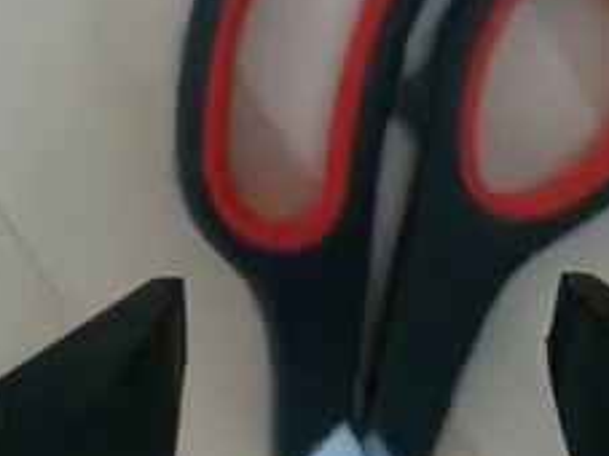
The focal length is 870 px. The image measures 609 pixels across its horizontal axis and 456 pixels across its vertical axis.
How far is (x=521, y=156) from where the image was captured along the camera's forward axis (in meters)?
0.135

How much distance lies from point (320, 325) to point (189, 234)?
0.026 metres

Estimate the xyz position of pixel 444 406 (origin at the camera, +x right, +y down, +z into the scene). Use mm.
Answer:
(21, 27, 134)

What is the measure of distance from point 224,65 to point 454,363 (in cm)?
5.6

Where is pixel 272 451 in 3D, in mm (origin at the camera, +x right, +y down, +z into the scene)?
(-5, 36, 142)

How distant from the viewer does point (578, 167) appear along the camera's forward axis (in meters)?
0.130

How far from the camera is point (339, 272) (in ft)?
0.425

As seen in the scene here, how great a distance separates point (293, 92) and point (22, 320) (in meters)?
0.057

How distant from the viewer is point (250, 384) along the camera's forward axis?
0.464ft

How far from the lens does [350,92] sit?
12.7 centimetres

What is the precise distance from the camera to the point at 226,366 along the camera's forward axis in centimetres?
14.1

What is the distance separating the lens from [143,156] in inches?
5.34

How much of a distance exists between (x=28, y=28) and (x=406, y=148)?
0.062 metres

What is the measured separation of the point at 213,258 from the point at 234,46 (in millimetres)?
34

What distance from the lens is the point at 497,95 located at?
0.134m

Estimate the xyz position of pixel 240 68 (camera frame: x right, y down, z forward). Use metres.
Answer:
(-0.010, -0.025, 0.133)

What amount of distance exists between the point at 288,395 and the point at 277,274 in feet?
0.062

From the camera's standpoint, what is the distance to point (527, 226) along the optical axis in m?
0.128
